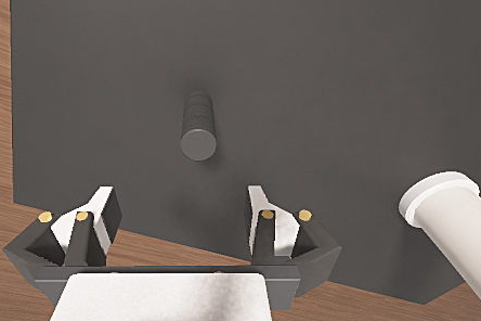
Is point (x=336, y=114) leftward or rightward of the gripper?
right
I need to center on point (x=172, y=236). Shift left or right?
left
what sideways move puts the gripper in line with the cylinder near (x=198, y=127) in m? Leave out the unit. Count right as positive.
+0.005
